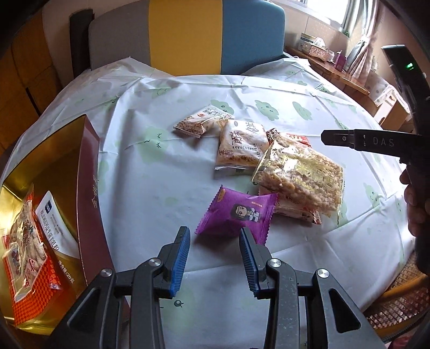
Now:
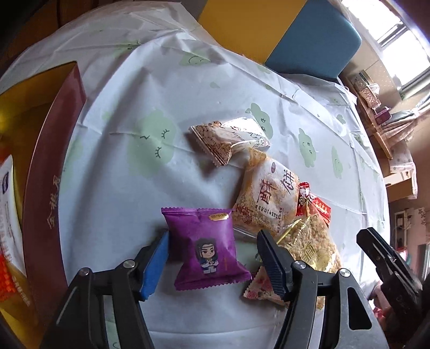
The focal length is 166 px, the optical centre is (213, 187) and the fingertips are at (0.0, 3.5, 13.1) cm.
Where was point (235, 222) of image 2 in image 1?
[224, 162]
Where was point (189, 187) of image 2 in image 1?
[186, 157]
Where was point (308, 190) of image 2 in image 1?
[274, 130]
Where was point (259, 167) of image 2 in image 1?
[225, 127]
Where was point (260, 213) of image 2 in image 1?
[238, 150]
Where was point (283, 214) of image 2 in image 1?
[258, 147]
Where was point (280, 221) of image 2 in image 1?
[258, 152]
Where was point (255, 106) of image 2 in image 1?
[214, 101]
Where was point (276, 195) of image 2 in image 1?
[245, 137]
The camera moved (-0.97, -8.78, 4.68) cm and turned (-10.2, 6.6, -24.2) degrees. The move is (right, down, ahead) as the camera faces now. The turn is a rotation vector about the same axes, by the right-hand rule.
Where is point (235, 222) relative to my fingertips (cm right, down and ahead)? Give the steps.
Match in image 1: (224, 162)
Lens distortion: small
Corrected for the turn = (224, 162) rotated by (10.2, -6.6, 24.2) degrees = (221, 135)
Shift in y = 135 - 222 = -87 px
Pixels from centre = 135 - 187 = -52 px
Depth = (focal length * move down - pixels from centre * move ahead) / shift = (166 * (-8.78) - (-52) * 4.68) / (-87) = (-1457.48 - (-243.36)) / (-87) = -1214.12 / (-87) = 14.0 cm
Right of the camera: about 1.9 cm
Down from the camera: about 3.1 cm
From the fingertips = (right, down, depth) - fingertips = (1.9, 3.1, 14.0) - (0.0, 3.5, 13.1) = (1.9, -0.4, 0.9) cm
Would closing now pinch that exact spot? maybe
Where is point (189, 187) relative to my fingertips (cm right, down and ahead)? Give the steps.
Match in image 1: (186, 157)
Lens distortion: small
Corrected for the turn = (186, 157) rotated by (10.2, -6.6, 24.2) degrees = (187, 111)
Shift in y = 111 - 187 = -76 px
Pixels from centre = 111 - 187 = -76 px
Depth = (focal length * move down - pixels from centre * move ahead) / shift = (166 * (-8.78) - (-76) * 4.68) / (-76) = (-1457.48 - (-355.68)) / (-76) = -1101.8 / (-76) = 14.5 cm
Right of the camera = (x - centre x) * depth / focal length = (189 - 213) * 14.5 / 166 = -2.1 cm
Down from the camera = (y - centre y) * depth / focal length = (187 - 187) * 14.5 / 166 = 0.0 cm
From the fingertips = (right, down, depth) - fingertips = (-2.1, 0.0, 14.5) - (0.0, 3.5, 13.1) = (-2.1, -3.5, 1.4) cm
Would closing now pinch that exact spot? no
